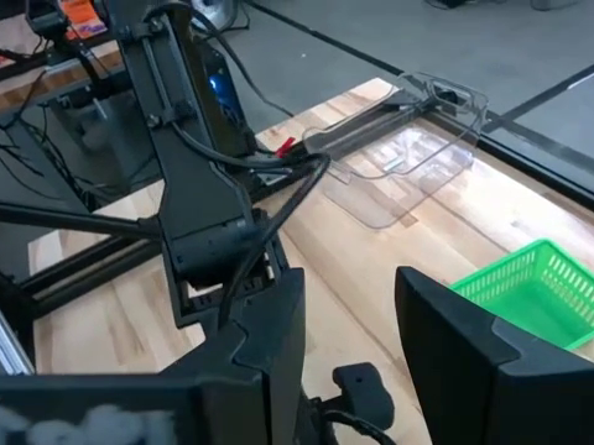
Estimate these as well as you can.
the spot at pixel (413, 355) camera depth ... 0.09 meters.
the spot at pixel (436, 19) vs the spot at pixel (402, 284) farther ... The spot at pixel (436, 19).
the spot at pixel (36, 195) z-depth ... 1.64 meters.
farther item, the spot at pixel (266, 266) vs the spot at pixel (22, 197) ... The spot at pixel (22, 197).
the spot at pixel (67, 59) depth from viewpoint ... 1.35 meters.
